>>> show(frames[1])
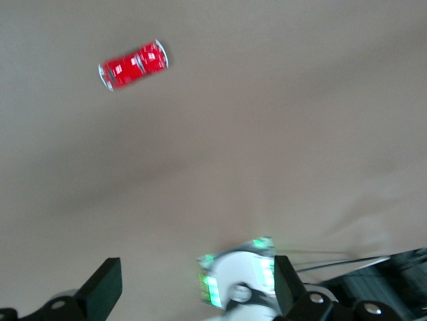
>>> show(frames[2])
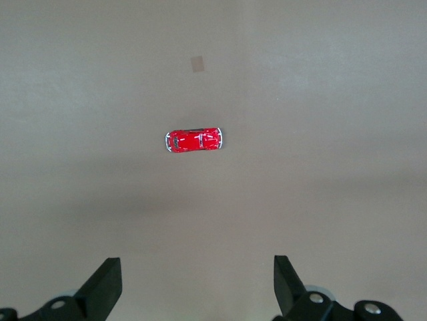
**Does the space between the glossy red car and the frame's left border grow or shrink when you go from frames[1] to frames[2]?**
Grow

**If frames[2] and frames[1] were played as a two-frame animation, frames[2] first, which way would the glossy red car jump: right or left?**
Left

